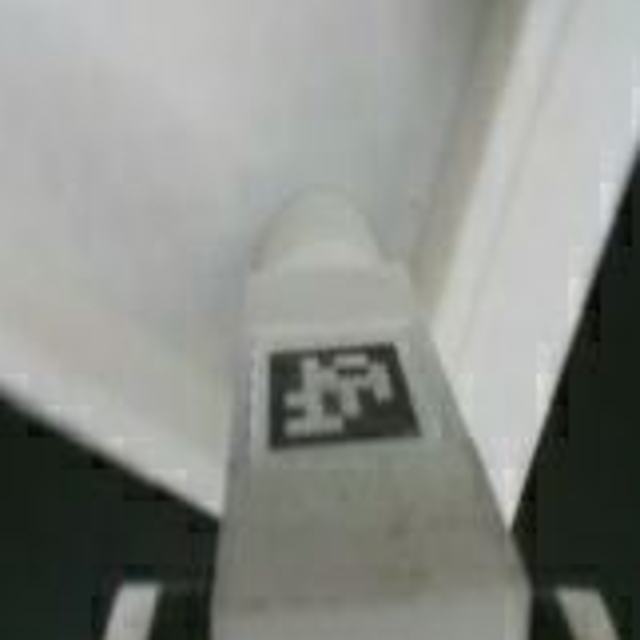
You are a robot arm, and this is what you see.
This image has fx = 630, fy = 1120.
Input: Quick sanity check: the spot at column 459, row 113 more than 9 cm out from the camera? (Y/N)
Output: Y
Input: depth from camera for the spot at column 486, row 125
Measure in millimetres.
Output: 126 mm
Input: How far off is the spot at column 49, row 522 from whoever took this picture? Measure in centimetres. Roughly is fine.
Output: 17 cm
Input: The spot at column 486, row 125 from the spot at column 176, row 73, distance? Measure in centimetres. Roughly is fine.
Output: 7 cm
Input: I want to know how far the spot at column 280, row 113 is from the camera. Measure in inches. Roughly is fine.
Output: 6 in
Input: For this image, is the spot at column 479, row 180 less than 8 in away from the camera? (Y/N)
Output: Y
